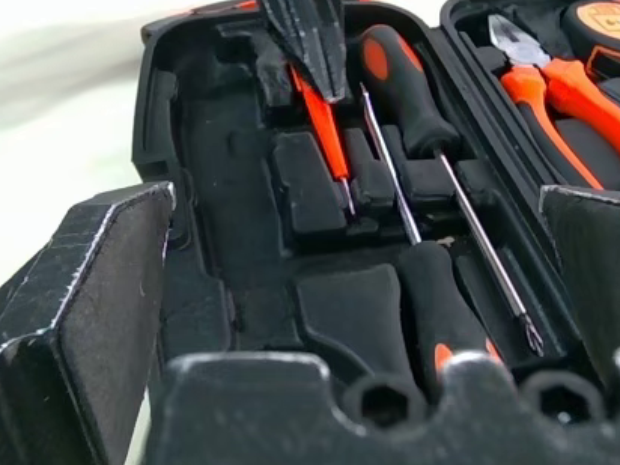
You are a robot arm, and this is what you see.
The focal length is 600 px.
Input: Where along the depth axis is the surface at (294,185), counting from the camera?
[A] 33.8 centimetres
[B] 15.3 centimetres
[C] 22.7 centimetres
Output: C
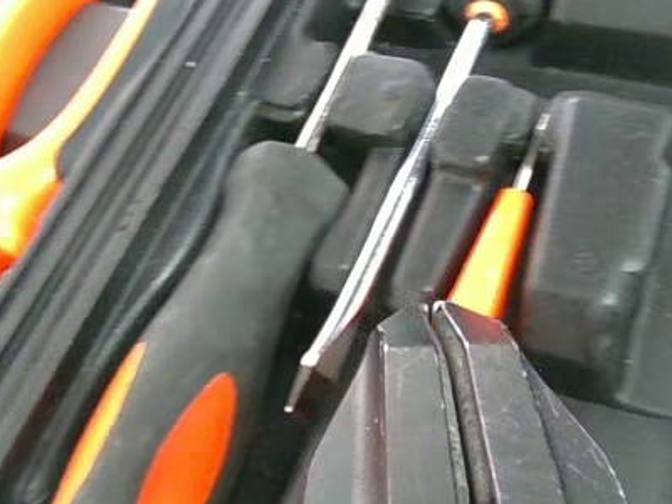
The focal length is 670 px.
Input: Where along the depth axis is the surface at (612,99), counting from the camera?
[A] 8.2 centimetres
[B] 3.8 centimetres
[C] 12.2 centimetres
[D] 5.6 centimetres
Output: C
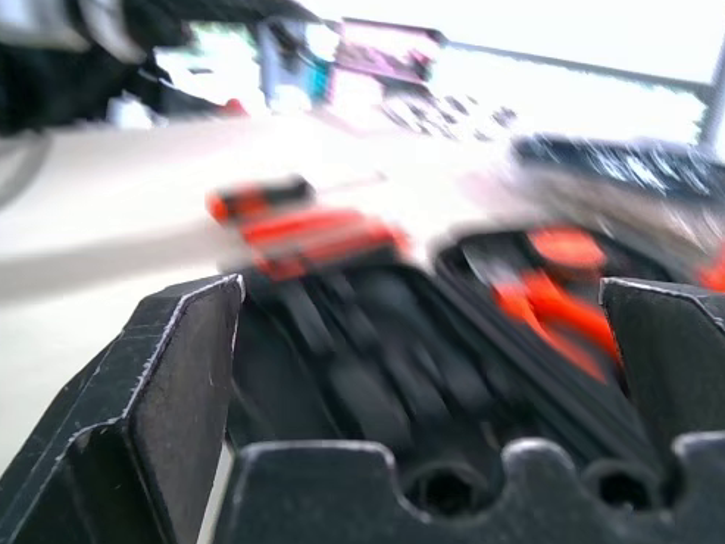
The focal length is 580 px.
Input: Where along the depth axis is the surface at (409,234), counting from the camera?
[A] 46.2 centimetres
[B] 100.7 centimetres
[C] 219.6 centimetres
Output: A
